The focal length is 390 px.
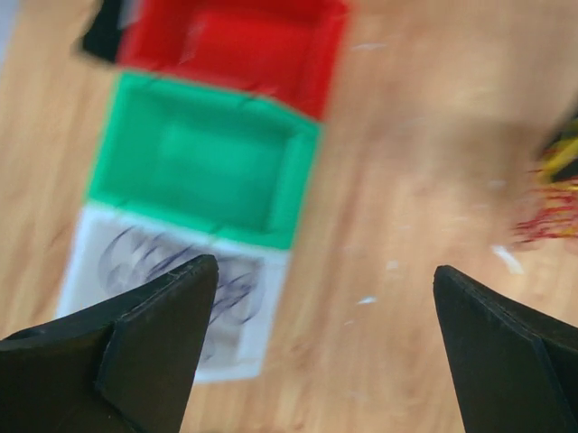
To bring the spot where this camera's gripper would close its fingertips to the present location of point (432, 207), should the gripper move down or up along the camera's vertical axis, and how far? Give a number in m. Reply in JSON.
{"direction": "up", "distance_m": 0.029}

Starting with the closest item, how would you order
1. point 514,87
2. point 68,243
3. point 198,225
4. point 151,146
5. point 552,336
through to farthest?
point 552,336 < point 198,225 < point 514,87 < point 151,146 < point 68,243

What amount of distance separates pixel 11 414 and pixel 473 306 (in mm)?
101

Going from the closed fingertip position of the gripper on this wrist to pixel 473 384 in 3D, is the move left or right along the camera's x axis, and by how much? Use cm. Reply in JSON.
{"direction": "right", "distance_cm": 3.7}

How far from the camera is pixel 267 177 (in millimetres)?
403

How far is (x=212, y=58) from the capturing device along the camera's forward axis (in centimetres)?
42.3

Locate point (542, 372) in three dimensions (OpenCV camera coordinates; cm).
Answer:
(4.8, 3.0, 6.9)

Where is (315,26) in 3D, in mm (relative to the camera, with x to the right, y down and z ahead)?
(28, -194, 396)

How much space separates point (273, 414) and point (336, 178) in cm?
24.5

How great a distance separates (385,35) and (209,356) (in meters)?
0.35

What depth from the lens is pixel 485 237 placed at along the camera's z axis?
35.3cm

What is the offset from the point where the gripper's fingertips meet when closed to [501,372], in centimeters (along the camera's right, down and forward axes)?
(3.6, 1.6, -6.3)

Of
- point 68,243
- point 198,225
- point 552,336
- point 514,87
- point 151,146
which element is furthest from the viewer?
point 68,243

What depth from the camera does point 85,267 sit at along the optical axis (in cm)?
36.3

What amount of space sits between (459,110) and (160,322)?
0.35 metres

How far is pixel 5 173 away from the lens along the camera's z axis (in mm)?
475

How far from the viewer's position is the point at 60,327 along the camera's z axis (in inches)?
3.28

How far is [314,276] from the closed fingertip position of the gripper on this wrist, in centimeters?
24.3

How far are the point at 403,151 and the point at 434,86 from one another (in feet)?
0.23

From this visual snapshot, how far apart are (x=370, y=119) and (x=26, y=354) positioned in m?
0.36

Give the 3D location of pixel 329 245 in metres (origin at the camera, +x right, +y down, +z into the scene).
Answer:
(0.041, 0.029, 0.386)

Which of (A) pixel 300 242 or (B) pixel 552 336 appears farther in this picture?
(A) pixel 300 242

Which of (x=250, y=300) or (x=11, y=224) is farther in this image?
(x=11, y=224)

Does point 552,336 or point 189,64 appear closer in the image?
point 552,336

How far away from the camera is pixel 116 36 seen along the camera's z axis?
0.45 m

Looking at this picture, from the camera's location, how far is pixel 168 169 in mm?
427

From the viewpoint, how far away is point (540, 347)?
0.230 ft
